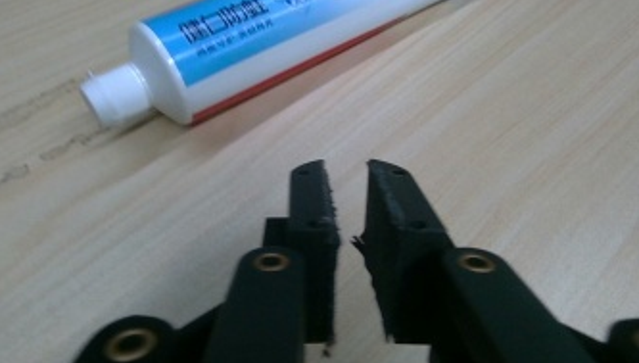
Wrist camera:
**Question:** camera distance: the point at 87,166 less than the pale wooden bench at 576,129?
(A) Yes
(B) No
**Answer:** A

**Question:** Tell me how far it is between the point at 123,267 and the pale wooden bench at 576,129.
(A) 3 inches
(B) 7 inches
(C) 16 inches
**Answer:** B

**Question:** What's the camera's distance to the toothpaste tube at 288,24?
(A) 6 inches
(B) 4 inches
**Answer:** A

**Question:** How far away does the point at 68,12 sit from the point where this was shot?
(A) 7 inches
(B) 3 inches
(C) 29 inches
(D) 14 inches
**Answer:** A

**Question:** Can you measure the toothpaste tube at 288,24 to the point at 56,177? Roughly is fine.
**Answer:** 4 inches

**Question:** What's the 3D distance the point at 93,120 to the point at 8,68?
(A) 2 inches
(B) 3 inches
(C) 1 inch
**Answer:** A

